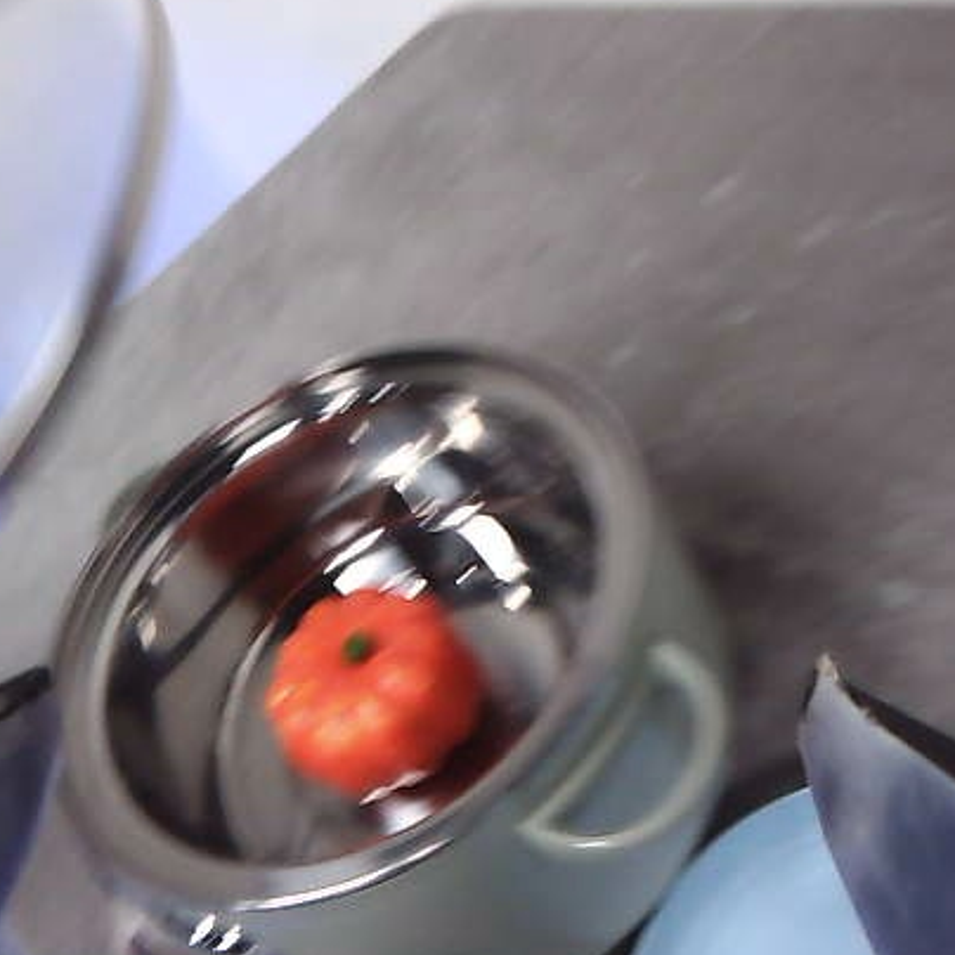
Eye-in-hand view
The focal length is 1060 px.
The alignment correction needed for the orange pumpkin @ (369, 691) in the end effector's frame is 23 mm left and 133 mm down.
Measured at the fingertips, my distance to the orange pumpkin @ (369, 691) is 253 mm.
